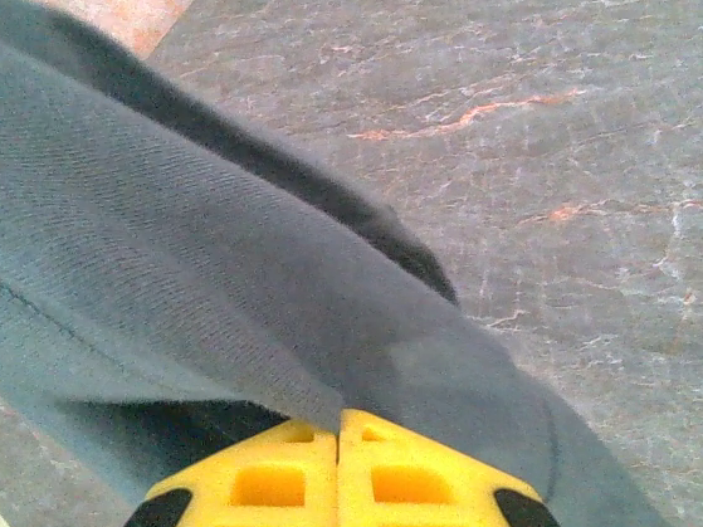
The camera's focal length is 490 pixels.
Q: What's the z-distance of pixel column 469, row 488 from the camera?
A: 6.5 cm
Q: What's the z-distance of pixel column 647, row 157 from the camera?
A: 31.2 cm
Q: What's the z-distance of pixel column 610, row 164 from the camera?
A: 31.8 cm
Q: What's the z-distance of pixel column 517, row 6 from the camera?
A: 41.5 cm
